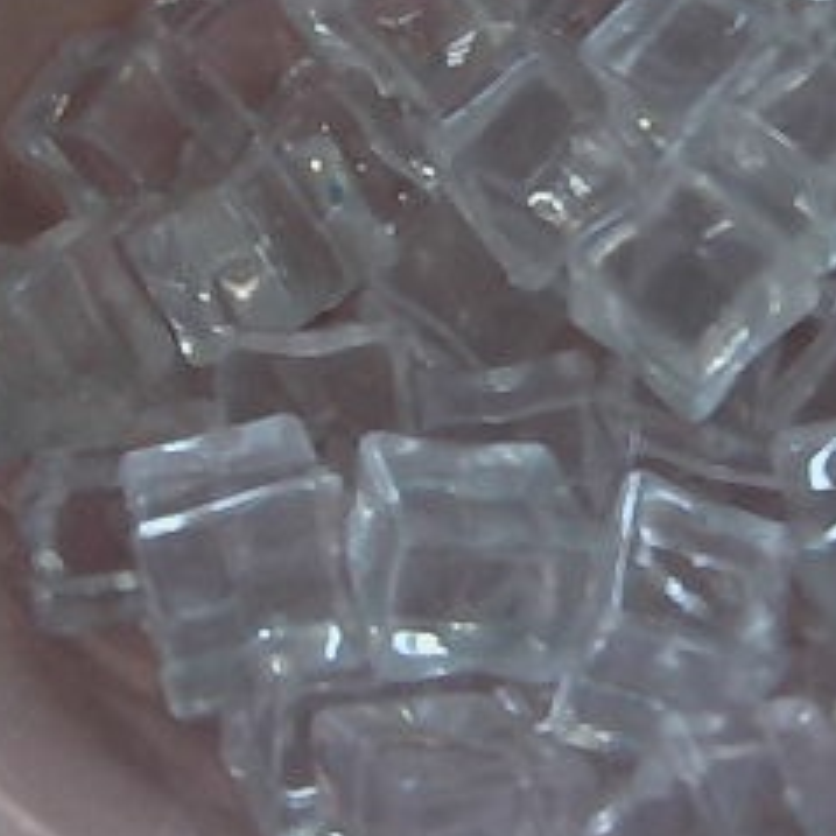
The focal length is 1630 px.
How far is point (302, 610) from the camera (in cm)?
18.4
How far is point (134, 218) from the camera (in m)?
0.22
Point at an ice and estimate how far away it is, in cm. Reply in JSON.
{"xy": [690, 617], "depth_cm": 17.7}
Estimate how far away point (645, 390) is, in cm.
20.3
